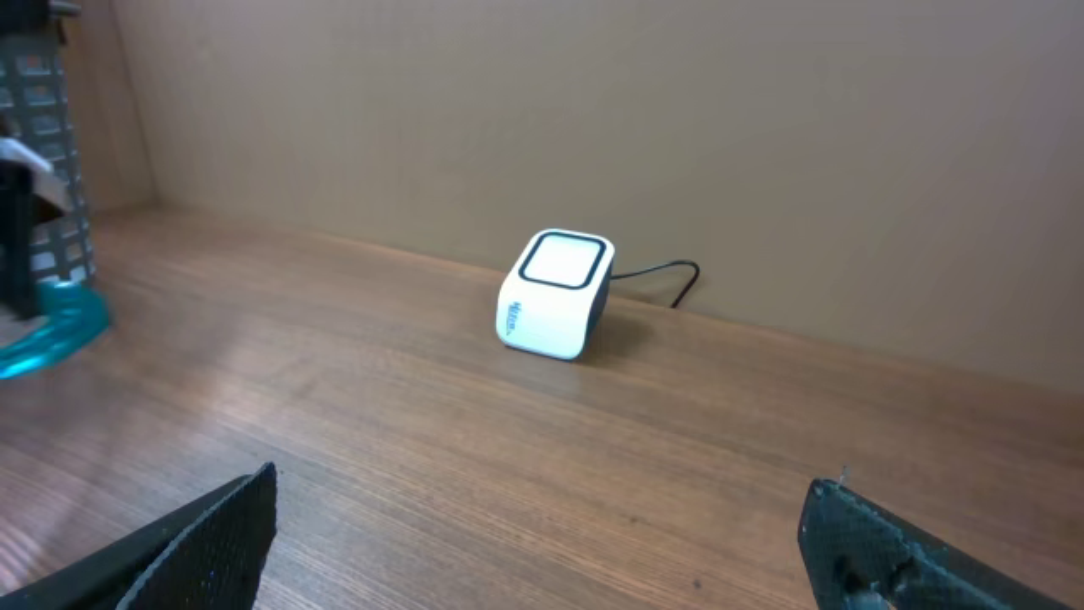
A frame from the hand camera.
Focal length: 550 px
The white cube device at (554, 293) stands 0.085 meters high.
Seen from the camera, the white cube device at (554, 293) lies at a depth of 0.503 meters.
